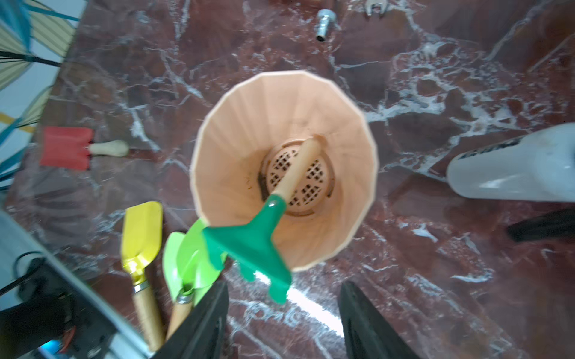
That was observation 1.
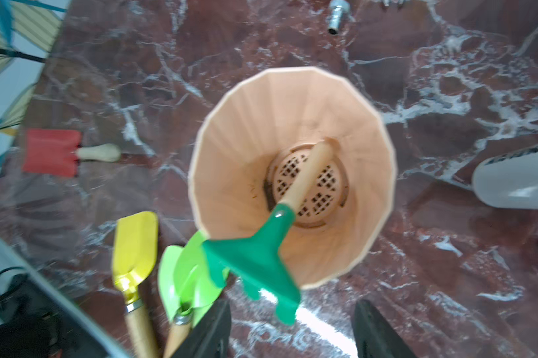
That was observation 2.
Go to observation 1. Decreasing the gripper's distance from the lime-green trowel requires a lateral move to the left.
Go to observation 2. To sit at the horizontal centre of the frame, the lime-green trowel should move right.
